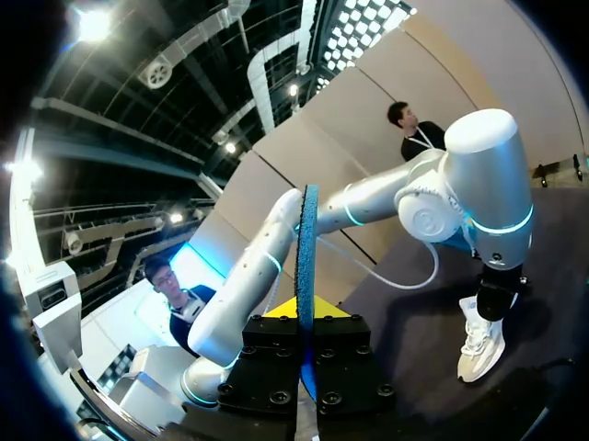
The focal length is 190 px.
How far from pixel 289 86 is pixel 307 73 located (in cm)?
72.3

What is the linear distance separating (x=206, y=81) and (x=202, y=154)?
104.49 inches

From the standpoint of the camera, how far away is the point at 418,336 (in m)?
0.470

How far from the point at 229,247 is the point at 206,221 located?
0.379 meters

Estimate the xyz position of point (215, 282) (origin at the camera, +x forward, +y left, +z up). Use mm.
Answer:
(1680, 891, -551)

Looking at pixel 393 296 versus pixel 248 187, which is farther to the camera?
pixel 248 187

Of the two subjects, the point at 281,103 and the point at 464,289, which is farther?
the point at 281,103

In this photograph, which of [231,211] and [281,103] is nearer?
[231,211]

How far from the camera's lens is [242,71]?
3.640 m

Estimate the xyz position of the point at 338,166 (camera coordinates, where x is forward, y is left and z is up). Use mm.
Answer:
(1772, -293, 565)

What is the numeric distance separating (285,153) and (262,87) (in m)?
4.079

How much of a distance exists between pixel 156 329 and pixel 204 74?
4888 millimetres

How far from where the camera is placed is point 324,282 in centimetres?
193.6

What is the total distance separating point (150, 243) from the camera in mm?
4956

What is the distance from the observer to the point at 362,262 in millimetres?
1797

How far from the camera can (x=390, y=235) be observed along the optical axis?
6.189 ft

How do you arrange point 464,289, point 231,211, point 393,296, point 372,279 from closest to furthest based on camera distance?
point 464,289 < point 393,296 < point 372,279 < point 231,211

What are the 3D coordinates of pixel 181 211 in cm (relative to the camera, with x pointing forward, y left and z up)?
(559.2, 427.6, 48.3)

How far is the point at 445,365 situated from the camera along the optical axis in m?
0.314

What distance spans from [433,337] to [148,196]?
6.520 m

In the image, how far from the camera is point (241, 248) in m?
1.960

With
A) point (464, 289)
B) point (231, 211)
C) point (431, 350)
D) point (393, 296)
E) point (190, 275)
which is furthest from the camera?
point (231, 211)

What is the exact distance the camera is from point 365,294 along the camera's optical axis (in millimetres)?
877
